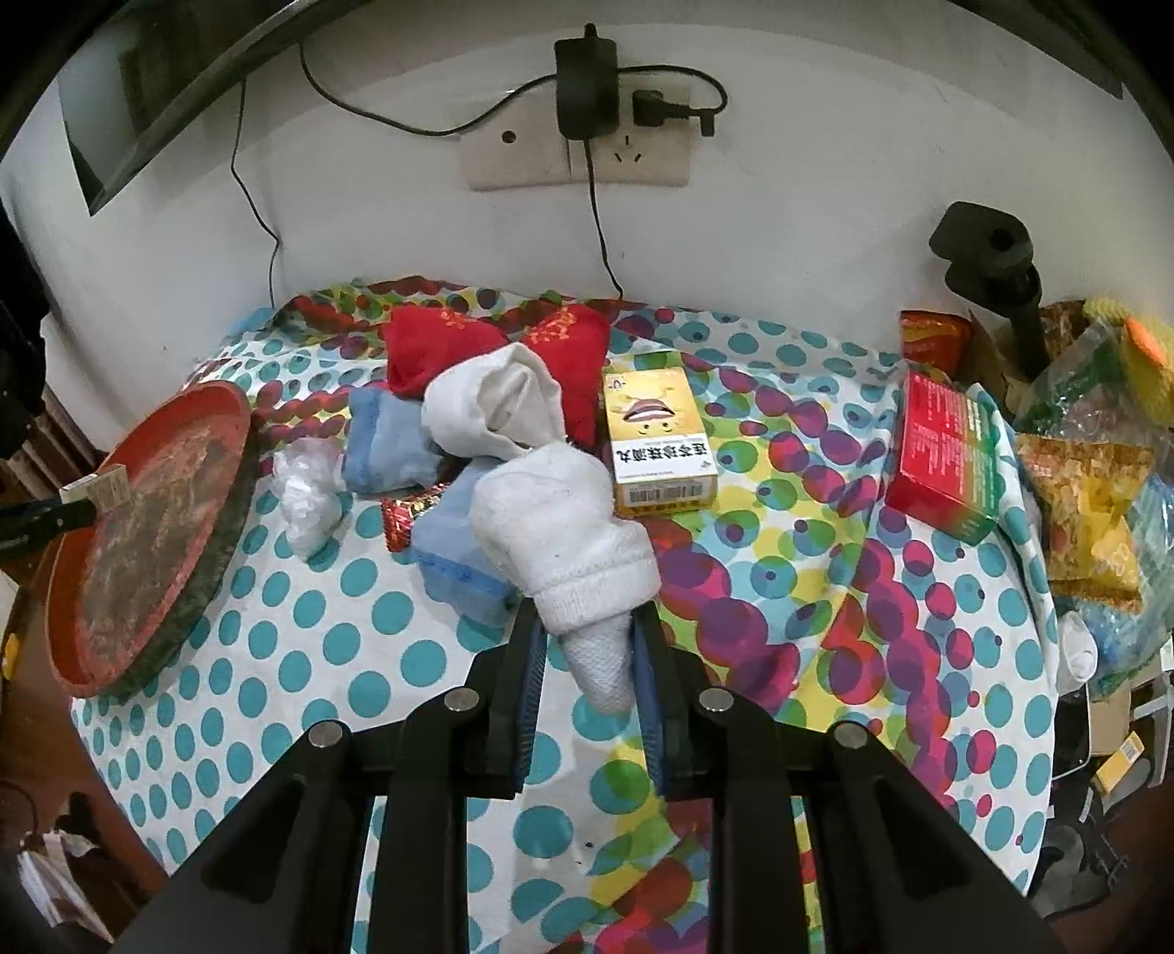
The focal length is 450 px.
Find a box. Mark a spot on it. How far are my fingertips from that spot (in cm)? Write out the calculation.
Where the fingertips would meet: pixel (589, 622), depth ≈ 12.9 cm
Box: pixel (662, 459), depth ≈ 21.9 cm
Forward = object depth - fingertip depth = 21.9 - 12.9 = 9.0 cm
Right of the fingertips ≈ 3.6 cm
Down from the fingertips ≈ -5.6 cm
Distance = sqrt(forward^2 + right^2 + down^2) = sqrt(9.0^2 + 3.6^2 + (-5.6)^2) = 11.2 cm
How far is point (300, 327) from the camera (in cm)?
40.7
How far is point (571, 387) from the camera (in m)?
0.241
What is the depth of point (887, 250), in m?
0.245
